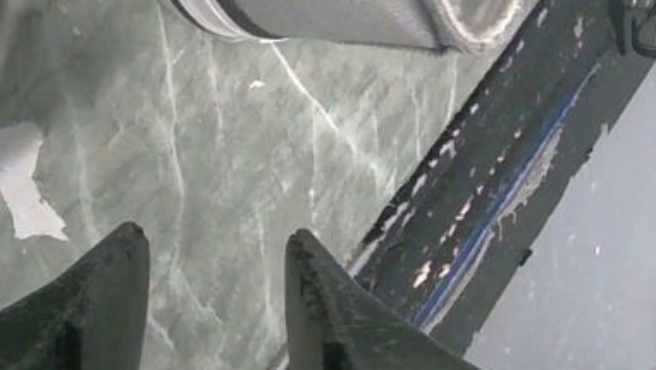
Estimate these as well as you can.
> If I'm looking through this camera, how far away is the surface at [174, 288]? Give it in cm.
21 centimeters.
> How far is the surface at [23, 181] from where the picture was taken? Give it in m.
0.16 meters.
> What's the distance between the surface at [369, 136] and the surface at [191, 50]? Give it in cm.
9 centimeters.
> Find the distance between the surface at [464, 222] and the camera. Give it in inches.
13 inches.
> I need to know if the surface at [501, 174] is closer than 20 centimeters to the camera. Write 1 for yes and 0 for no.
0
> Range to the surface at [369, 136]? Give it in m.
0.26 meters.
